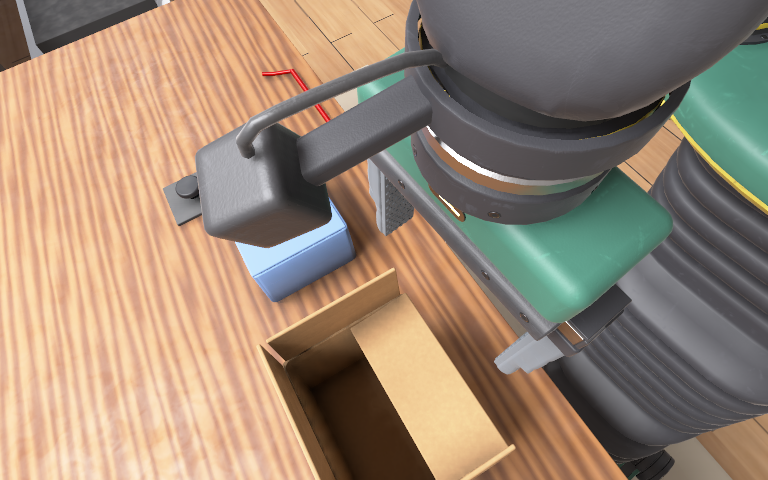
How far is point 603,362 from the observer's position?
2.619ft

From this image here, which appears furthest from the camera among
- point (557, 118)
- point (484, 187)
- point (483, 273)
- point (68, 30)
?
point (68, 30)

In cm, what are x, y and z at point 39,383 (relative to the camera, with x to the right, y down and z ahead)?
(-54.4, 22.6, 74.6)

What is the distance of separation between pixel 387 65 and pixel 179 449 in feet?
2.388

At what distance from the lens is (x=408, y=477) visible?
62.4 centimetres

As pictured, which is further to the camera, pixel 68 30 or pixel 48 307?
pixel 68 30

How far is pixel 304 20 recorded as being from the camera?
2.410m

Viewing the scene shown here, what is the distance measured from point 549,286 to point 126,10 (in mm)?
2079

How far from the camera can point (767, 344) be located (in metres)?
0.577

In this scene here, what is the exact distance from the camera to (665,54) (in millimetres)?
81

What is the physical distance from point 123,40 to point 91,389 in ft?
2.862

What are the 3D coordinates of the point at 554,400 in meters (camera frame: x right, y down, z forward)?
(0.237, 0.223, 0.658)

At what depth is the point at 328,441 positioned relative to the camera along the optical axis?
1.934ft

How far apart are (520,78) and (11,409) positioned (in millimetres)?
923

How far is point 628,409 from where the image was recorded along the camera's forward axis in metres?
0.799

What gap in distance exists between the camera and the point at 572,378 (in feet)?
2.784

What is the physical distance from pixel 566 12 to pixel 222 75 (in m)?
1.114

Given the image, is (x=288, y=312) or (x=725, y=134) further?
(x=288, y=312)

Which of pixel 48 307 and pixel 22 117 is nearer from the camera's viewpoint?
pixel 48 307

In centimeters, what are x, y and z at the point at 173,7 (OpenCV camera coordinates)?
(-54.5, -60.2, 122.4)

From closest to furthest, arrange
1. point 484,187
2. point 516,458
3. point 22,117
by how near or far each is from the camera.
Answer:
point 484,187
point 516,458
point 22,117

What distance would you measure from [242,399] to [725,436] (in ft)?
4.365

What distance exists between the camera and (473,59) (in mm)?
99
